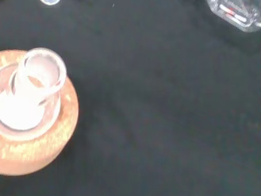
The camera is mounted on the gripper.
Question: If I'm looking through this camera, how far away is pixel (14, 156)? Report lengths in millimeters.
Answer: That's 287 millimeters.

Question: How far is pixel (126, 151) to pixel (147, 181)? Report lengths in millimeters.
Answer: Somewhere around 26 millimeters.

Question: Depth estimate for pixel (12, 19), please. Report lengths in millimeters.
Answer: The depth is 368 millimeters.

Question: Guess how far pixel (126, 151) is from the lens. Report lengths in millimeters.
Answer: Close to 357 millimeters.

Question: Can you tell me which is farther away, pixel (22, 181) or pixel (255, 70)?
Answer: Pixel (255, 70) is deeper.

